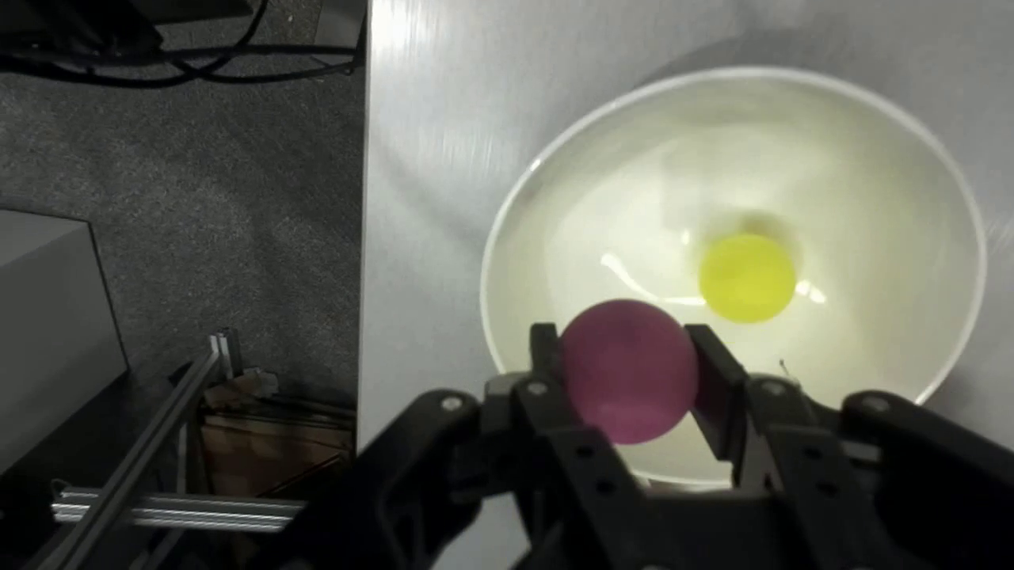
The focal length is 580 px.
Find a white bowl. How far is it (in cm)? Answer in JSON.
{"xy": [880, 237], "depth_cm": 22.8}
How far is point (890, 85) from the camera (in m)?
0.24
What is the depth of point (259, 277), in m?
1.28
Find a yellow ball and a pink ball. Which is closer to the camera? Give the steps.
Yellow ball: pixel (747, 279), depth ~ 24.8 cm
Pink ball: pixel (629, 388), depth ~ 14.9 cm
Compare the depths: 14.9 < 24.8
Closer to the camera: pink ball
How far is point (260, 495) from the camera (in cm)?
146.9
